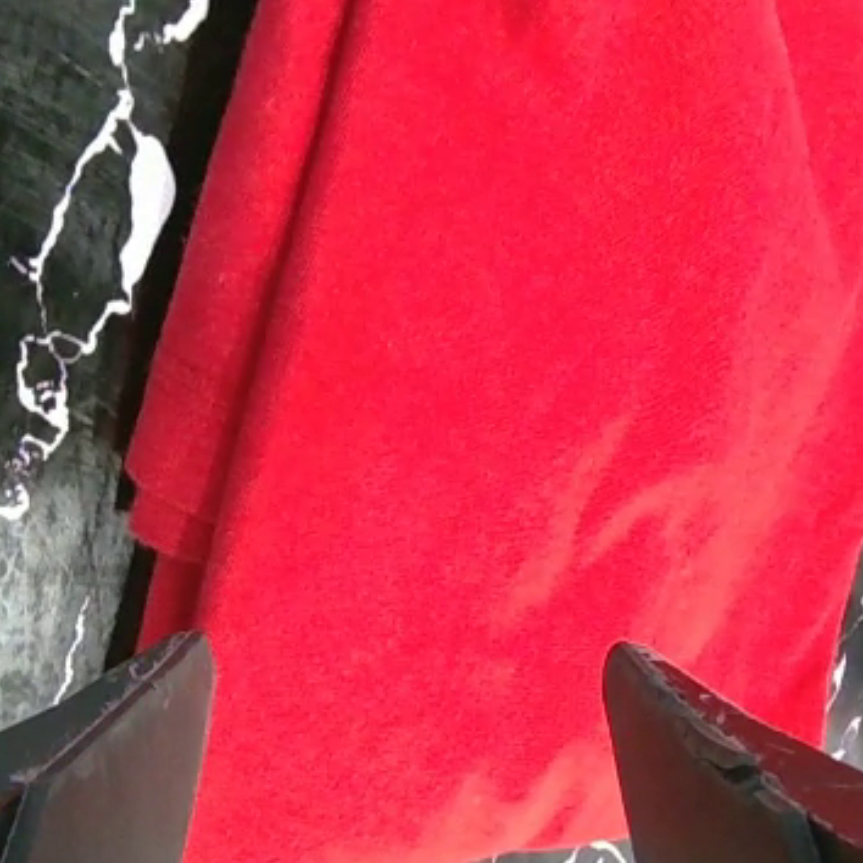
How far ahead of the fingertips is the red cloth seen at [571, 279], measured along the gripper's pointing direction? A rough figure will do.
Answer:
3 inches.
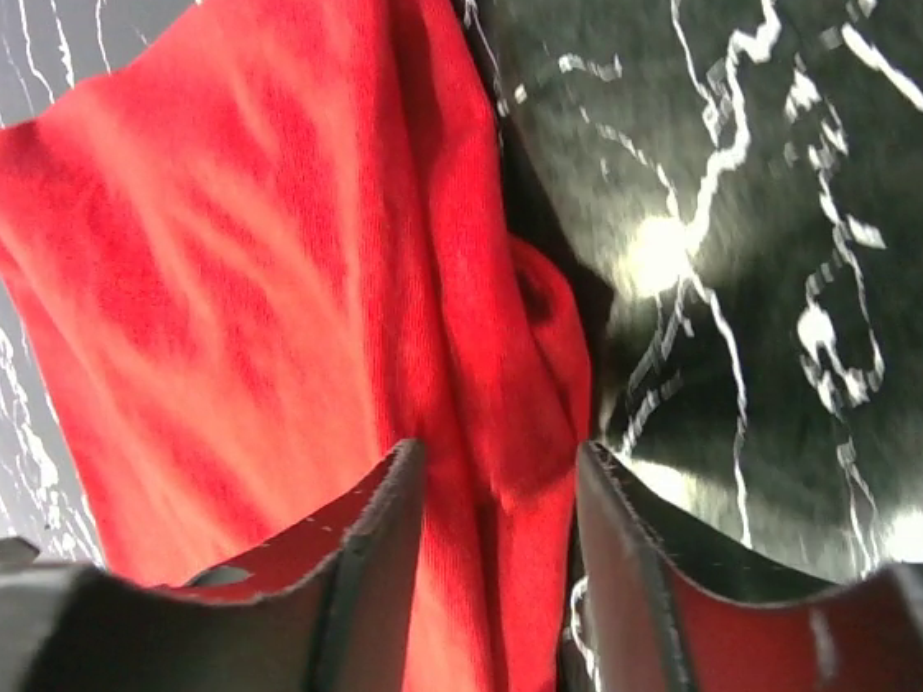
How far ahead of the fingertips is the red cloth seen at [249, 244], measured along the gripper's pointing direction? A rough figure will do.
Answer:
2 inches.
